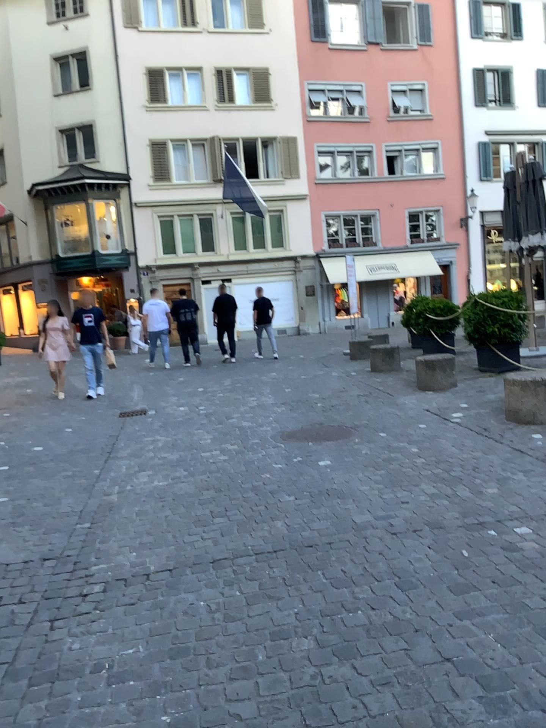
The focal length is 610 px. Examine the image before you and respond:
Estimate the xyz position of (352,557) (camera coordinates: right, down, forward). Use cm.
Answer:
(39, 97, 294)

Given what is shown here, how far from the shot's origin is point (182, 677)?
2.13 metres

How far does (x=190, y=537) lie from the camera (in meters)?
3.41

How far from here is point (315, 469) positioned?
14.7 feet

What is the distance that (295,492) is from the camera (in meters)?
4.02

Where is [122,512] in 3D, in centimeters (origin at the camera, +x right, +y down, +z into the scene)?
(-98, 102, 398)

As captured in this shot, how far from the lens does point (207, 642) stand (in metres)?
2.33

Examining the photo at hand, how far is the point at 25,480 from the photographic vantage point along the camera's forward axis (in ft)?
16.1

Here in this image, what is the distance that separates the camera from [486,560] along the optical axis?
279cm

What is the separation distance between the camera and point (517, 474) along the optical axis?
3971 millimetres

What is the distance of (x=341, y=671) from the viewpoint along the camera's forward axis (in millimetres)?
2061

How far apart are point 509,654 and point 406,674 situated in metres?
0.37

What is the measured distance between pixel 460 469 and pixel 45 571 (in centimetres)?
269

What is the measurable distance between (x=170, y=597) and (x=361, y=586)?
0.85 metres

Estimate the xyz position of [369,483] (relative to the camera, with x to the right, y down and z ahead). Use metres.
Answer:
(0.65, 0.85, 4.04)

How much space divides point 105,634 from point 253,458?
8.44ft
